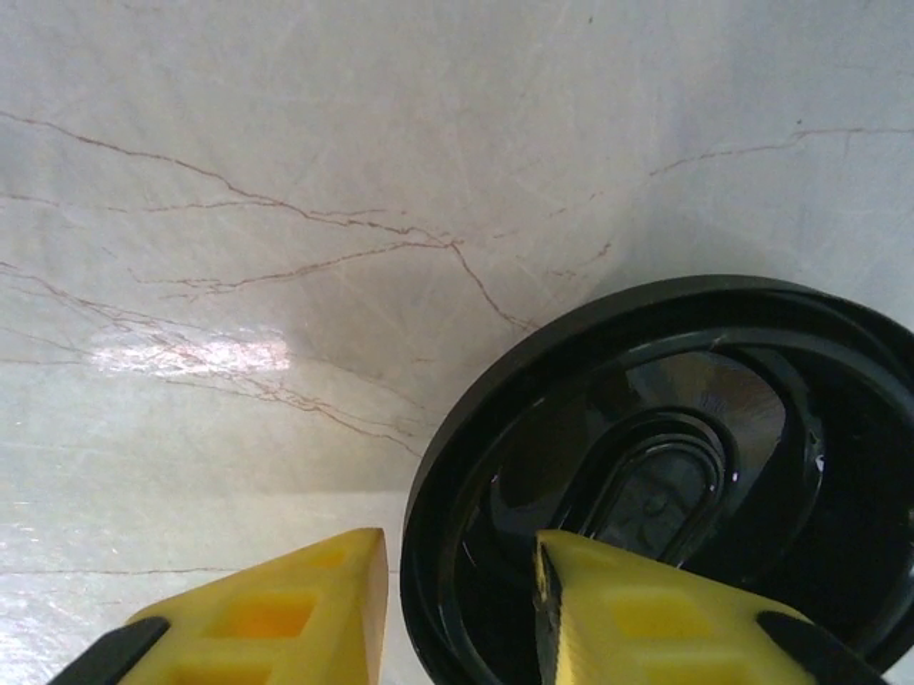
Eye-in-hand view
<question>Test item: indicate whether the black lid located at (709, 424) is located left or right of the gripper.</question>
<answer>It's right for the black lid located at (709, 424).</answer>
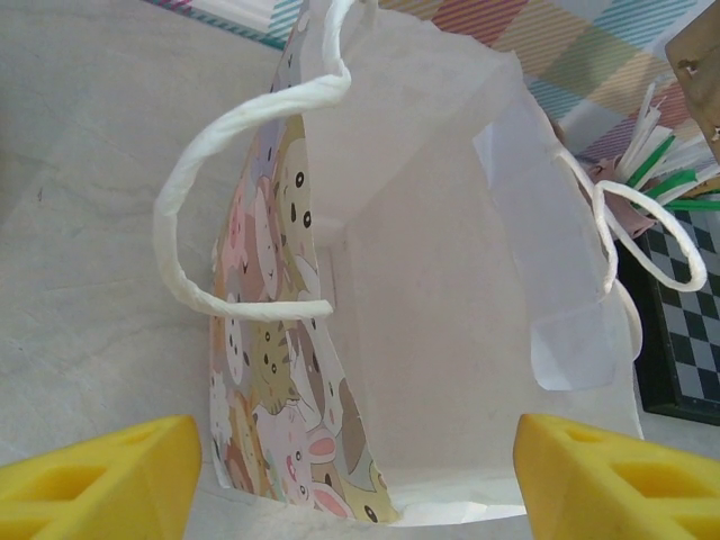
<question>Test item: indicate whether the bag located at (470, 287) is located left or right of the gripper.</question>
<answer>It's right for the bag located at (470, 287).</answer>
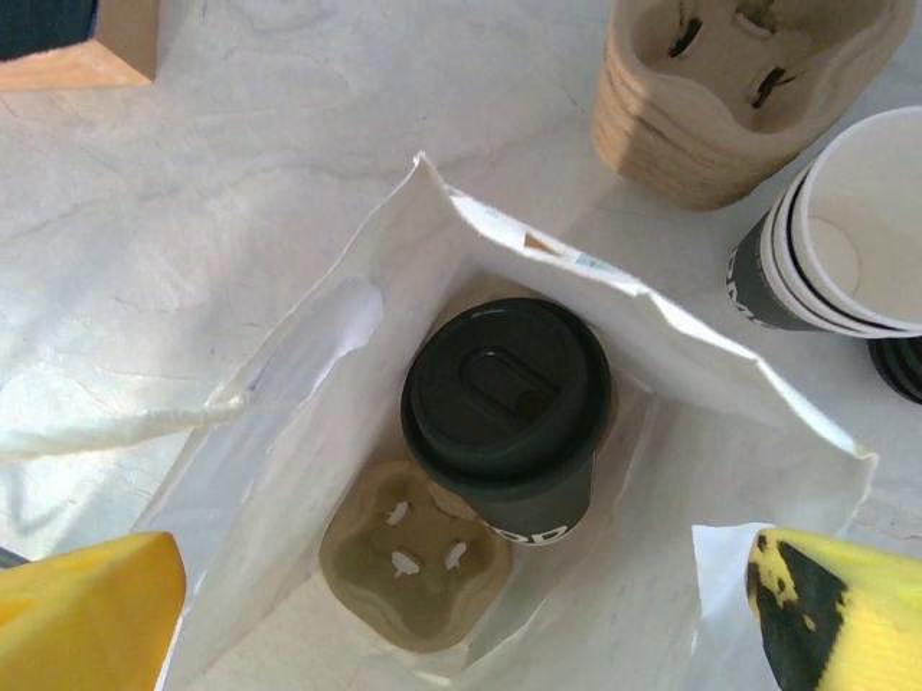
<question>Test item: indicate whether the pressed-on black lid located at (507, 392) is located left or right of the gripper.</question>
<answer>It's right for the pressed-on black lid located at (507, 392).</answer>
